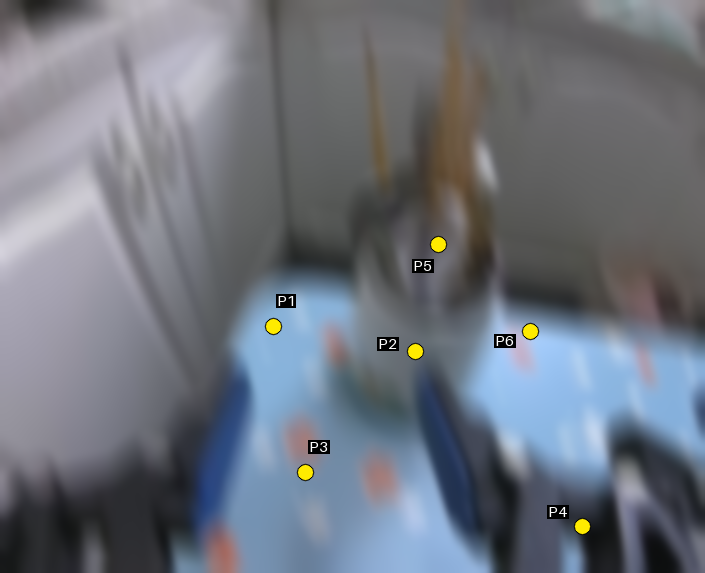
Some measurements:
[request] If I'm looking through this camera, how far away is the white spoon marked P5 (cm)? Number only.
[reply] 25.4
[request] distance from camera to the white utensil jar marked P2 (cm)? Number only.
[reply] 24.1
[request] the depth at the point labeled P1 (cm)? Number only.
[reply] 36.3
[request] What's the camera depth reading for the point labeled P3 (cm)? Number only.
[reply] 27.3
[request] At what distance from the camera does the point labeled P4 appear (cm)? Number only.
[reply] 6.5
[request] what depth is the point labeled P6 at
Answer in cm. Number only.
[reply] 36.7
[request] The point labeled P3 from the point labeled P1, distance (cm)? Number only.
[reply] 13.8
